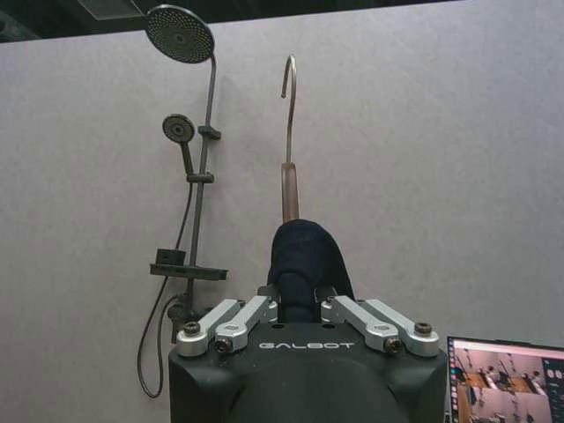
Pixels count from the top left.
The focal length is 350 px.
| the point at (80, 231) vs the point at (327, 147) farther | point at (80, 231) |
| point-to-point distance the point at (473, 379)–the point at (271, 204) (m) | 0.8 |
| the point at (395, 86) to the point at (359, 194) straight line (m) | 0.4 |
